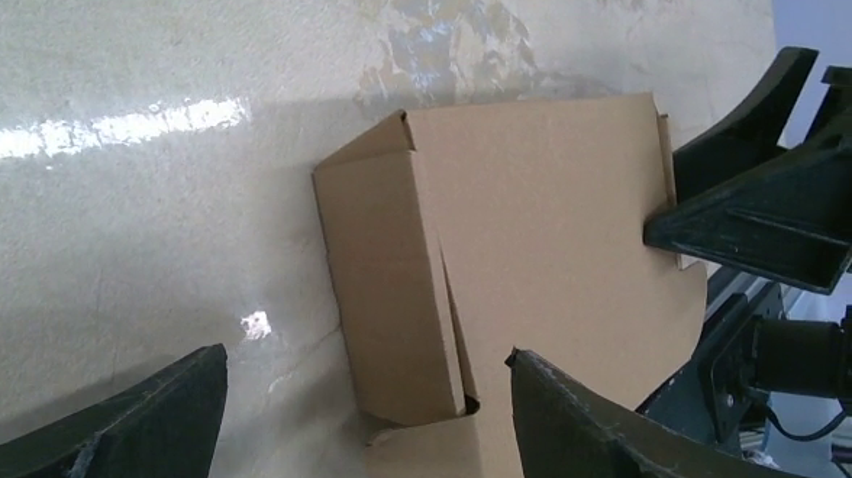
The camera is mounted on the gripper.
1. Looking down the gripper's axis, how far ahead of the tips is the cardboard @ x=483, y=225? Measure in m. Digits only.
0.051
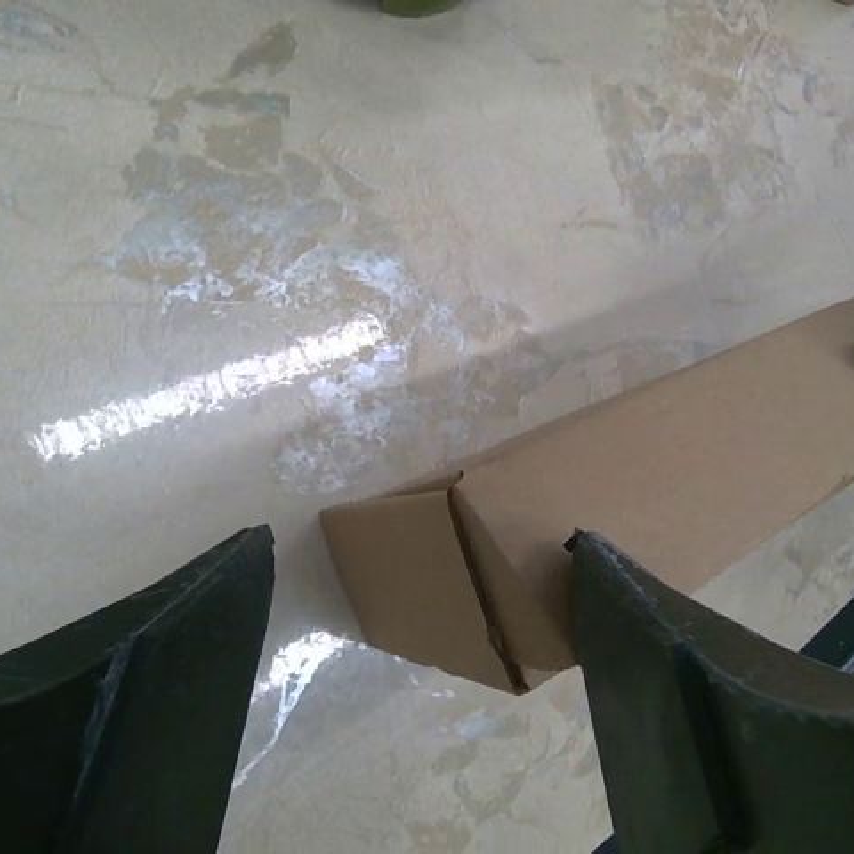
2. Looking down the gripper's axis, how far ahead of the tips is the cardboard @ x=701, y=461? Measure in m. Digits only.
0.029
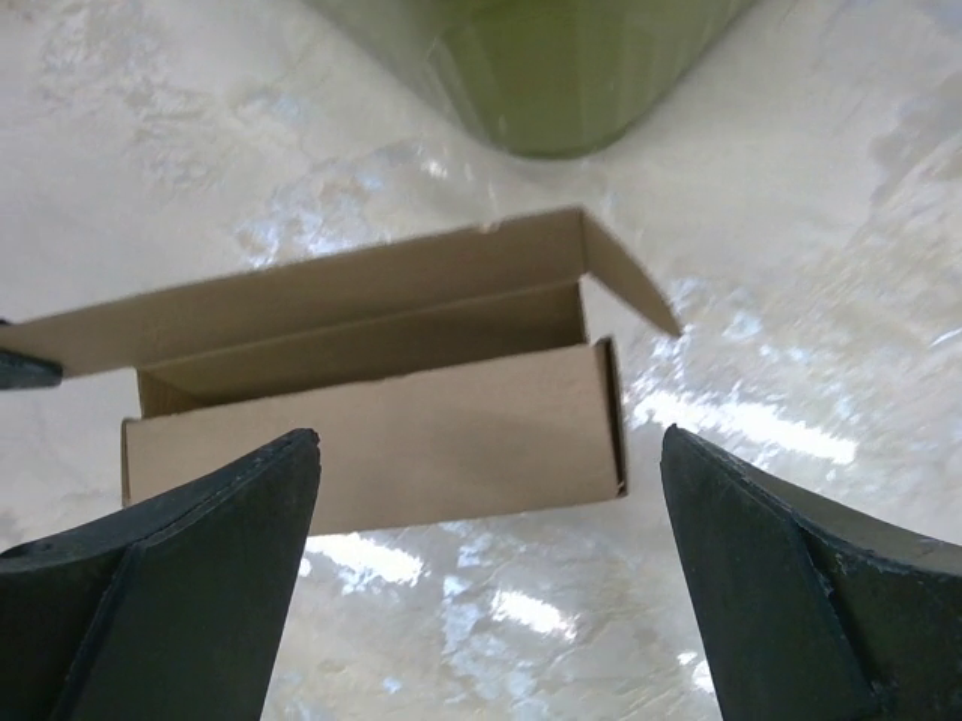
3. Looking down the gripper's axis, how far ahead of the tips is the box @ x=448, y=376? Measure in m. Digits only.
0.041
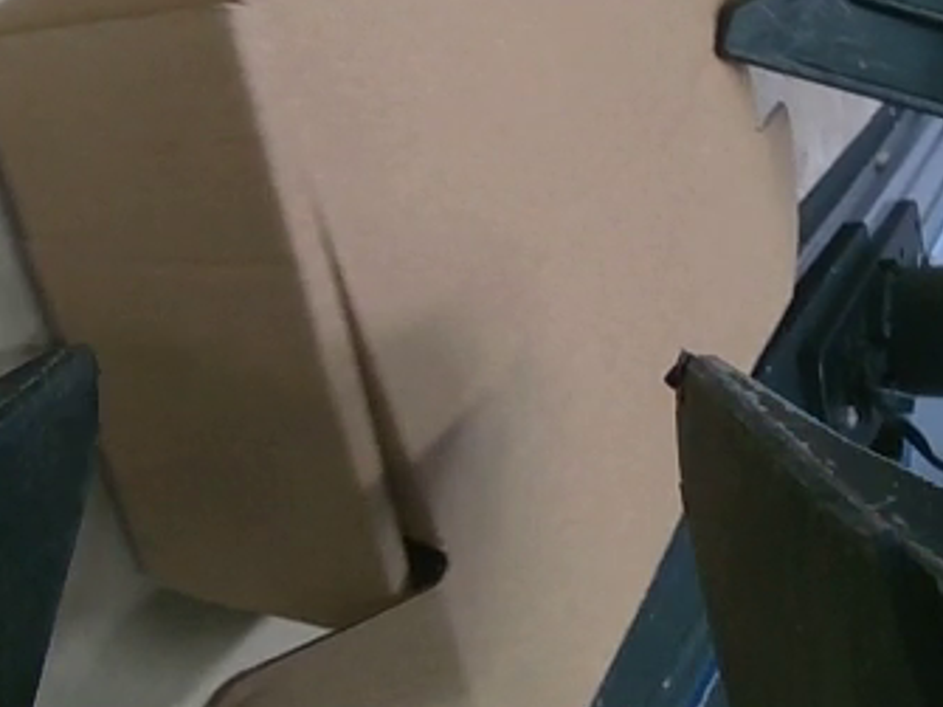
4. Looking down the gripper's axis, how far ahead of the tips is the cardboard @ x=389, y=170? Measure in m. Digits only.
0.020
